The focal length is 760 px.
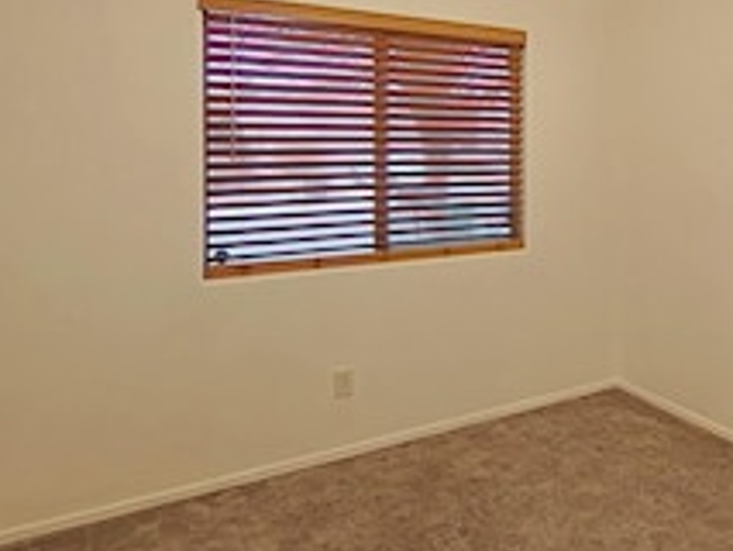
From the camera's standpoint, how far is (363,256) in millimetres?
3657

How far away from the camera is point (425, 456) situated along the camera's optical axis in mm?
3541

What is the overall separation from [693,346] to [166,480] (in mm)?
2286

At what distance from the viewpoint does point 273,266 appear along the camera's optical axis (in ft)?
11.6

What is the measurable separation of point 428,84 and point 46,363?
1.84m

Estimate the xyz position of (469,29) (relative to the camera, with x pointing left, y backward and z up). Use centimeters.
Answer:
(-50, -363, 117)

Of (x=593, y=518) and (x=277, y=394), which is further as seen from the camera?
(x=277, y=394)

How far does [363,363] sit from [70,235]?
3.96 feet

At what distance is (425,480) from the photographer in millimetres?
3292

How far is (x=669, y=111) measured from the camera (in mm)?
3491

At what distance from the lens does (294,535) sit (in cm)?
300

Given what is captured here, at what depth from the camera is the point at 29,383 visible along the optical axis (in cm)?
329

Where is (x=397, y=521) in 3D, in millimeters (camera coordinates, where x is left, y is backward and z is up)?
(-158, -2976, -890)

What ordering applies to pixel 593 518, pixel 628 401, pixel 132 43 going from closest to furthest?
pixel 593 518
pixel 132 43
pixel 628 401

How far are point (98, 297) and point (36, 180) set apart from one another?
0.46m

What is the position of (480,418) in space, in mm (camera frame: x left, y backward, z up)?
(-590, -3847, -700)

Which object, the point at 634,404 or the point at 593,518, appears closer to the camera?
the point at 593,518

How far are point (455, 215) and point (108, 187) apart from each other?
1415 millimetres

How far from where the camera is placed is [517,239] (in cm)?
388

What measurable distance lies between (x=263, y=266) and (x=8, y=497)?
113 cm

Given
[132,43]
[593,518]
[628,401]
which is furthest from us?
[628,401]

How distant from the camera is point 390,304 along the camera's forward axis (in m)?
3.68
